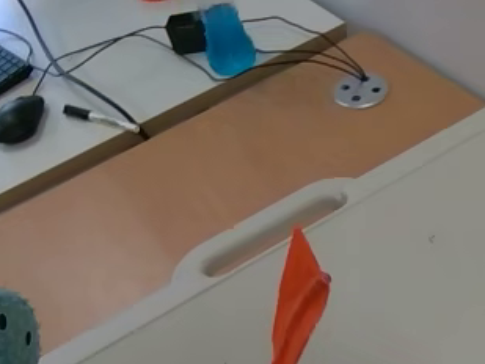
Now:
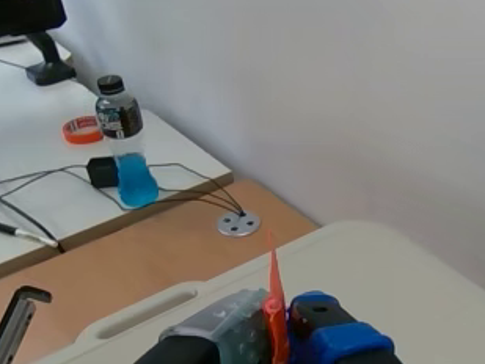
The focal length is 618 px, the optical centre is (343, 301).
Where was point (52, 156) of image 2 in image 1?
[124, 17]
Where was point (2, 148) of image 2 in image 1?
[66, 12]
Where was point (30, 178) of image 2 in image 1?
[100, 46]
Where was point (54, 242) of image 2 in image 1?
[135, 126]
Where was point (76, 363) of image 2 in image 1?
[176, 316]
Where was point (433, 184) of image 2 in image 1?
out of view
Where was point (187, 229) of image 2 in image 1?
[296, 102]
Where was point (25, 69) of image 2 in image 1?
out of view
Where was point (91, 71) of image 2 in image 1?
out of view
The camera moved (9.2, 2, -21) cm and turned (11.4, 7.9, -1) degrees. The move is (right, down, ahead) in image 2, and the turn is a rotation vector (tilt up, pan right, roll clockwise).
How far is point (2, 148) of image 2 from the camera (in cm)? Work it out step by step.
Match in image 1: (66, 12)
Lens distortion: too large to triangulate
Depth by eye ≈ 126.0 cm
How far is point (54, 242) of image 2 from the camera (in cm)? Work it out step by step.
Match in image 1: (135, 126)
Lens distortion: small
Corrected for the turn = (135, 126) rotated by (-11.4, -7.9, 1) degrees = (47, 243)
Disparity in x = 47 - 54 = -7 px, too small to triangulate
Depth by eye ≈ 101.5 cm
